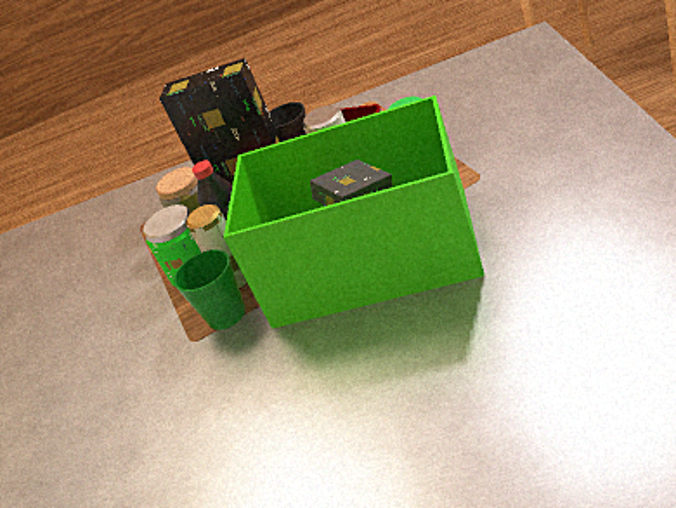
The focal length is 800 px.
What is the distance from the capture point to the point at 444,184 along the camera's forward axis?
3.180 ft

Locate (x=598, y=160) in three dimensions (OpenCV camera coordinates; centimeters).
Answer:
(37.5, -13.6, 116.6)

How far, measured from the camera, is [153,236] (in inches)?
47.01

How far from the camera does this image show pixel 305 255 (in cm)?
103.7

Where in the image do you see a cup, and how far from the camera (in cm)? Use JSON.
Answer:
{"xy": [215, 297], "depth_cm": 110.5}

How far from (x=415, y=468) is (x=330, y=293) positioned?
287 mm

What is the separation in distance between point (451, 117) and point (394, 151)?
26.7cm

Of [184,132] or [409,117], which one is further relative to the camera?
[184,132]

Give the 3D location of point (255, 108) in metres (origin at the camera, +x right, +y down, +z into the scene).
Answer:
(-0.137, -0.244, 1.318)

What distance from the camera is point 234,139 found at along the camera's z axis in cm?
135.7

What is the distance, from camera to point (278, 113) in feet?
4.821

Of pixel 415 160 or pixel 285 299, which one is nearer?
pixel 285 299

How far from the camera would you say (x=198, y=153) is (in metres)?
1.375

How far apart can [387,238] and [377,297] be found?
0.330ft

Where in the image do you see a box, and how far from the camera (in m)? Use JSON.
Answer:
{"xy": [219, 115], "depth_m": 1.327}

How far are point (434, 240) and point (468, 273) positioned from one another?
7.3cm

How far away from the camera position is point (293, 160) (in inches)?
46.20

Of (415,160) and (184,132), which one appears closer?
(415,160)

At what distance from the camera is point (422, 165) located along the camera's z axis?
1.181 metres
